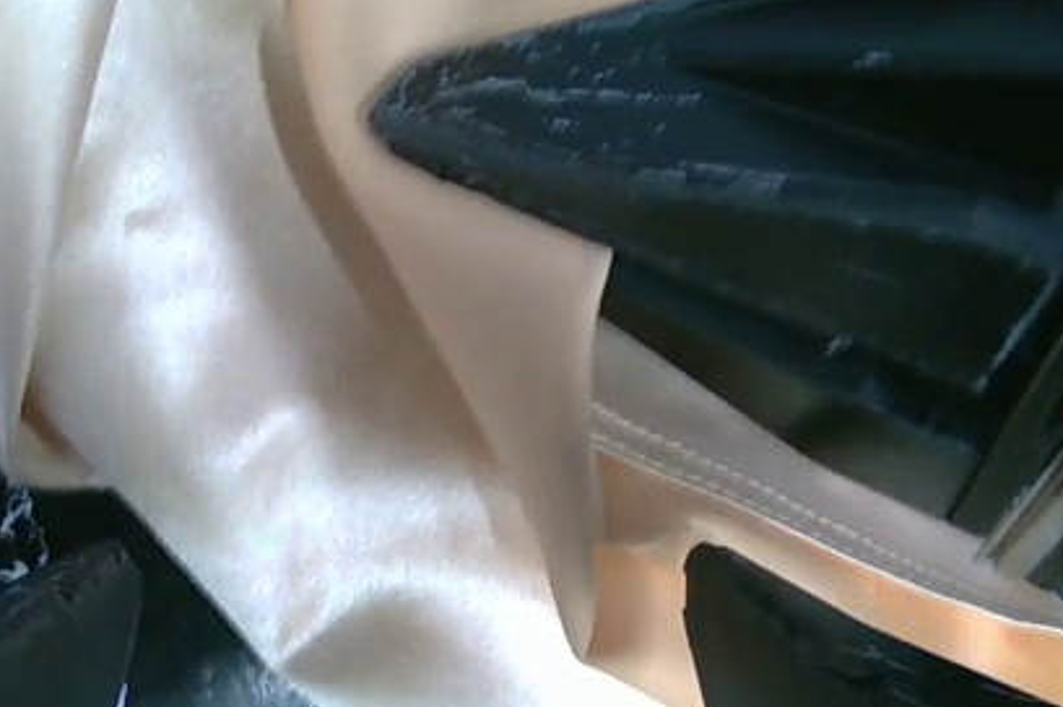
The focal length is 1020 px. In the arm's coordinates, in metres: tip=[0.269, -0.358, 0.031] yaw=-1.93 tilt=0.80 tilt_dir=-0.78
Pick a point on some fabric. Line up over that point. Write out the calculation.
Fabric: at (61, 63)
Spot straight below the gripper: (375, 553)
Offset right in the image ≈ -0.046 m
Offset up in the image ≈ 0.068 m
Image right, in the arm's axes = (cos(yaw), sin(yaw)) = (cos(-1.93), sin(-1.93)) = (-0.352, -0.936)
Image up, in the arm's axes = (-sin(yaw), cos(yaw)) = (0.936, -0.352)
Move = offset right × image right + offset up × image up = -0.046 × (-0.352, -0.936) + 0.068 × (0.936, -0.352) = (0.080, 0.019) m
New position = tip + move = (0.269, -0.358) + (0.080, 0.019) = (0.349, -0.339) m
Length of the move = √(0.080² + 0.019²) = 0.082 m
Already lined up (within 0.02 m)? 0.082 ≥ 0.02, so no
